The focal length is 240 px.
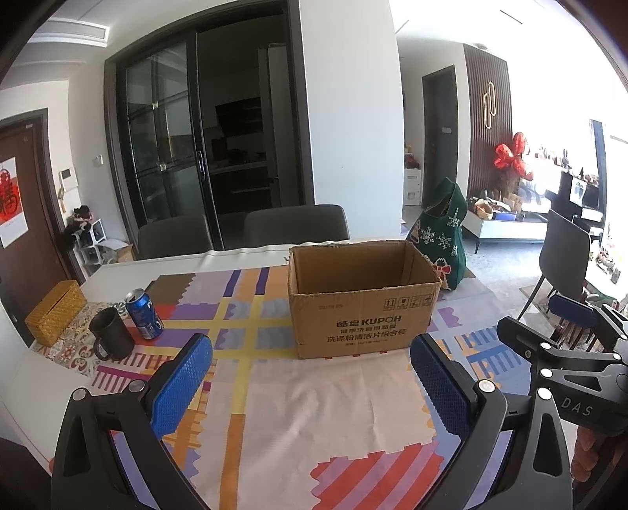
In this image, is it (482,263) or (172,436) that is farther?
(482,263)

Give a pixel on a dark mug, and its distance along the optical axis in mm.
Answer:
(111, 334), 367 mm

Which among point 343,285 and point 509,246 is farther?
point 509,246

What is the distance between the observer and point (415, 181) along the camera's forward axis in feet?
10.967

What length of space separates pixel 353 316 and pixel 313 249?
0.159m

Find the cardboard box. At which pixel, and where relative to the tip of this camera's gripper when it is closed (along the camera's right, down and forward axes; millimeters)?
(363, 310), offset (77, 29, 215)

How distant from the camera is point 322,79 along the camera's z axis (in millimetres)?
1115

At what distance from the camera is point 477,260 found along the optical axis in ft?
6.575

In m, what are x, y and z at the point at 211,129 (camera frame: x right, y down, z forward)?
(-1.502, -2.070, 2.978)

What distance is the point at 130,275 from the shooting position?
0.733 metres

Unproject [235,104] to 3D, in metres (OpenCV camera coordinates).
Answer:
(-1.093, -2.342, 2.794)

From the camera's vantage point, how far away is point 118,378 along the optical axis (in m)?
0.346

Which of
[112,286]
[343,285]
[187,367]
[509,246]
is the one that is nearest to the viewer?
[187,367]

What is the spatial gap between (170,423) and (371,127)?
158.1 centimetres

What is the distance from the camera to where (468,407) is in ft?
0.186

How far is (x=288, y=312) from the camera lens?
20.63 inches

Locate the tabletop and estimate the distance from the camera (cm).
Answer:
(314, 412), 31.7 cm

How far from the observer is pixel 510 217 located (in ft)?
6.130

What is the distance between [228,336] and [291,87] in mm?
1481

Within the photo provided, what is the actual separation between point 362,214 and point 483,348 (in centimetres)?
131.3
